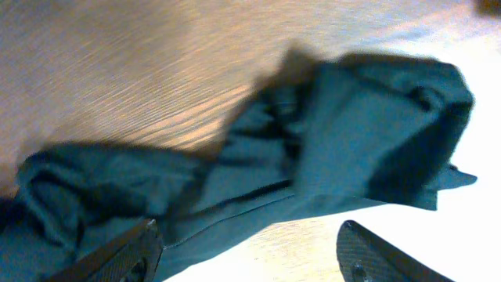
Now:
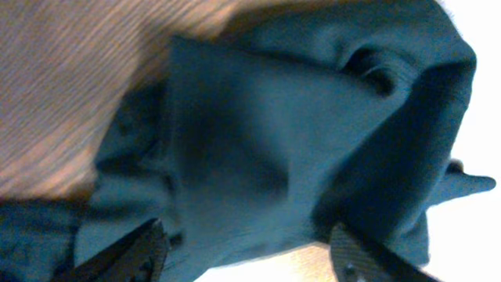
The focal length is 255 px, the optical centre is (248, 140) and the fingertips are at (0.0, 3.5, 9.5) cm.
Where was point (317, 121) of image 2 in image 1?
[385, 122]
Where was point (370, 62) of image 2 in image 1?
[421, 94]
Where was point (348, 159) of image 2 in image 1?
[395, 149]
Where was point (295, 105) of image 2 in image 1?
[376, 110]
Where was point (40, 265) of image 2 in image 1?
[163, 195]
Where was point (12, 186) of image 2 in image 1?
[153, 137]
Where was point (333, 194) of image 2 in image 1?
[383, 169]
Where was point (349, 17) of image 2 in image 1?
[412, 69]
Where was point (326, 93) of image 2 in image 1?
[396, 106]
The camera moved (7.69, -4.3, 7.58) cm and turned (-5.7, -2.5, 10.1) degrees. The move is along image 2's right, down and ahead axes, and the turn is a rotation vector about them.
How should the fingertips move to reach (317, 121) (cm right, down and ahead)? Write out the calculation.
Same point in image 1: (385, 122)
Lens distortion: small
With the camera's turn undone = (385, 122) rotated by (5.7, 2.5, -10.1) degrees = (394, 70)
Shift in x = 394 − 317 = 77 px
Pixels from centre = 394 − 248 = 146 px
Depth = (focal length × move right − pixels from centre × move ahead) / shift = (255 × 7.69 − 146 × 7.58) / 77 = (1960.95 − 1106.68) / 77 = 854.27 / 77 = 11.1 cm
Right of the camera = (x − centre x) × depth / focal length = (317 − 248) × 11.1 / 255 = 3.0 cm
Down from the camera = (y − centre y) × depth / focal length = (121 − 140) × 11.1 / 255 = -0.8 cm
Offset = (right, down, depth) − fingertips = (3.0, -0.8, 11.1) − (0.0, 3.5, 9.5) = (3.0, -4.3, 1.6) cm
Would closing now pinch that exact spot? no
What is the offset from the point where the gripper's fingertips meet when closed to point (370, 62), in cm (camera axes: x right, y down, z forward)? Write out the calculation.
Same point in image 1: (421, 94)
Lens distortion: small
With the camera's turn undone = (421, 94) rotated by (5.7, 2.5, -10.1) degrees = (429, 33)
Shift in x = 429 − 370 = 59 px
Pixels from centre = 429 − 248 = 181 px
Depth = (focal length × move right − pixels from centre × move ahead) / shift = (255 × 7.69 − 181 × 7.58) / 59 = (1960.95 − 1371.98) / 59 = 588.97 / 59 = 10.0 cm
Right of the camera = (x − centre x) × depth / focal length = (370 − 248) × 10.0 / 255 = 4.8 cm
Down from the camera = (y − centre y) × depth / focal length = (62 − 140) × 10.0 / 255 = -3.1 cm
Offset = (right, down, depth) − fingertips = (4.8, -3.1, 10.0) − (0.0, 3.5, 9.5) = (4.8, -6.6, 0.5) cm
Would closing now pinch that exact spot? no
